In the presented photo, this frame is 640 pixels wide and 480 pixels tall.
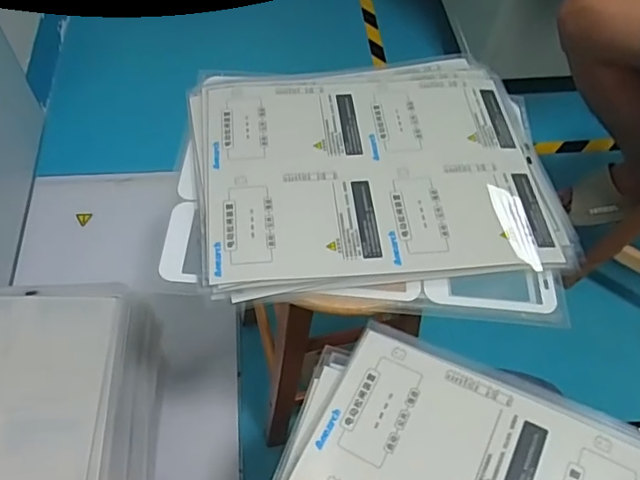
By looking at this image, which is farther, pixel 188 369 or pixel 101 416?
pixel 188 369

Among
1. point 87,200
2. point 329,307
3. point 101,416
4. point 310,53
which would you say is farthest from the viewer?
point 310,53

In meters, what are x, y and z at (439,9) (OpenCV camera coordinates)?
(0.347, -0.670, 1.602)

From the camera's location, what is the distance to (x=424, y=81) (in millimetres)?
703

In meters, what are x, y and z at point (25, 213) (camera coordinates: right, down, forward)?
(-0.731, -0.066, 1.309)

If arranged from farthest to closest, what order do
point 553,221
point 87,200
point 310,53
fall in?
1. point 310,53
2. point 87,200
3. point 553,221

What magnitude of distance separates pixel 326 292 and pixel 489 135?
0.29 metres

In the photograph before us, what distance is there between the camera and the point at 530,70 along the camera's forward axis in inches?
49.63

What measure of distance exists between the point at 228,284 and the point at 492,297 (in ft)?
0.88

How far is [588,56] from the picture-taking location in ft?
2.68

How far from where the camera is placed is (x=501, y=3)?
127.8 centimetres

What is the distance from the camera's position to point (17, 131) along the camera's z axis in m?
1.29

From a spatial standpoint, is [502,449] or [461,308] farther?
[461,308]

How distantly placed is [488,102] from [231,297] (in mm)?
409

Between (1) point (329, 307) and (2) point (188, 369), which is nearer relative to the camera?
(1) point (329, 307)

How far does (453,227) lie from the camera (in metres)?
0.59

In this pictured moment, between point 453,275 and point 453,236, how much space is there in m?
0.04

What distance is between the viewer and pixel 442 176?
624 millimetres

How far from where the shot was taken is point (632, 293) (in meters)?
1.28

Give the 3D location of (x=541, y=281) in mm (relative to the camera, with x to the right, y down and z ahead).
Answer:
(229, 43, 577)

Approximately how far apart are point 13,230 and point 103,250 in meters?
0.21

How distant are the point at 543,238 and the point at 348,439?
11.78 inches

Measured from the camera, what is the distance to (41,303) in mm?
836
